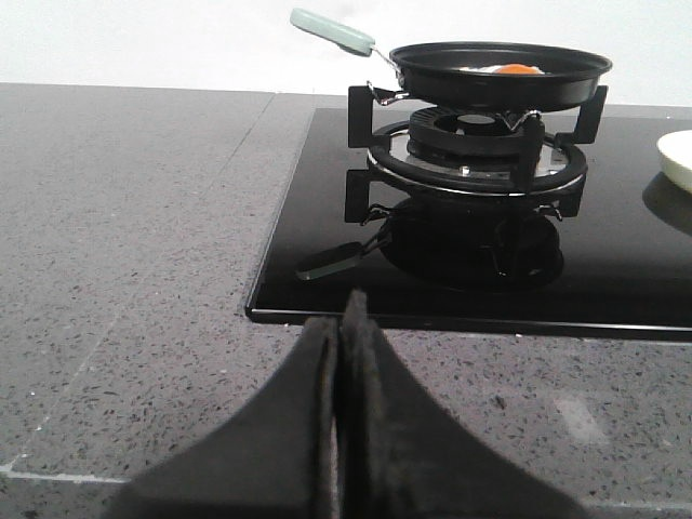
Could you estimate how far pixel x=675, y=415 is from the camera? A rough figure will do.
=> Pixel x=675, y=415 sits about 20 centimetres away.
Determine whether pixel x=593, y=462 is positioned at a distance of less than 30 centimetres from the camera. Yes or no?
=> Yes.
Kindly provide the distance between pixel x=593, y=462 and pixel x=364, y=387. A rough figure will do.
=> ~13 centimetres
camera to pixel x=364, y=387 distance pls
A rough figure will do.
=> Close to 9 centimetres.
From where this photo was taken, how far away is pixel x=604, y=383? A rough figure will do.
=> Looks like 22 centimetres.
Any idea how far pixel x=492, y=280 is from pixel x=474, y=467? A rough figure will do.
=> Roughly 22 centimetres in a straight line.
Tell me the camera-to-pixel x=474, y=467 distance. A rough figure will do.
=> It's 6 centimetres away.
